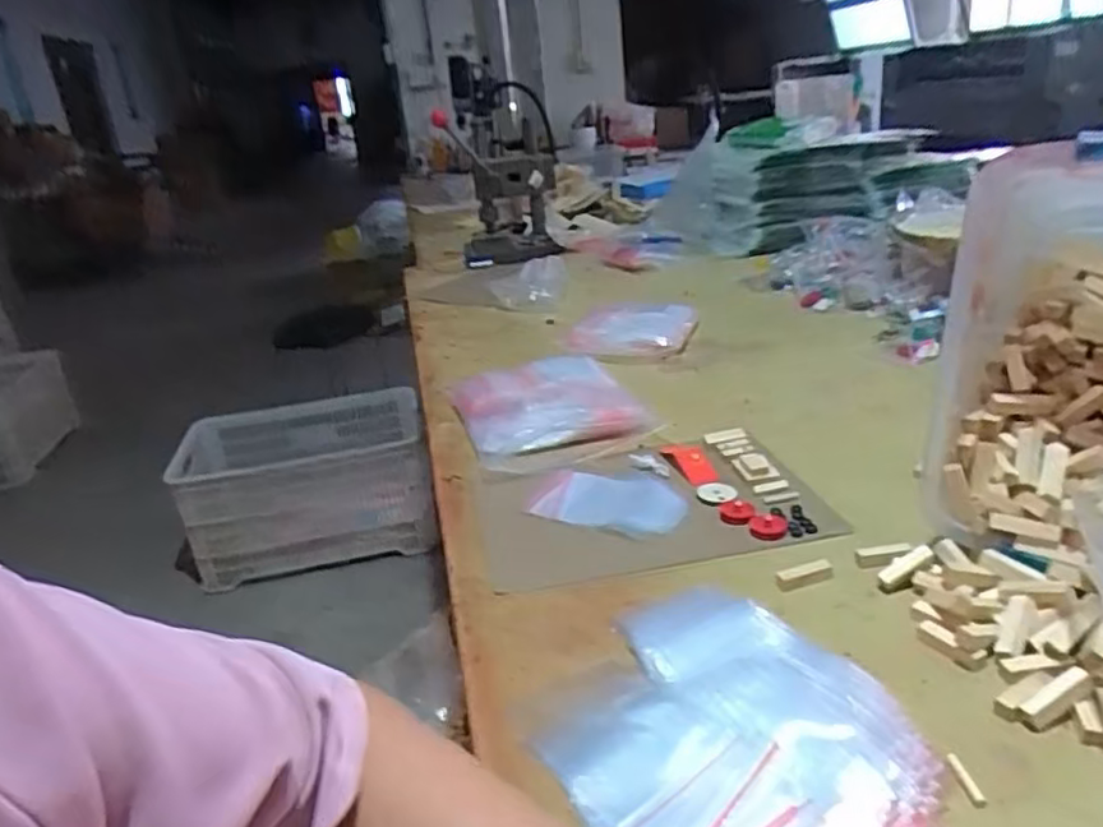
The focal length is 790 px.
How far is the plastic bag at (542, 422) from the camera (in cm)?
90.2
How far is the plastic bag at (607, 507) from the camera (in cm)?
72.8
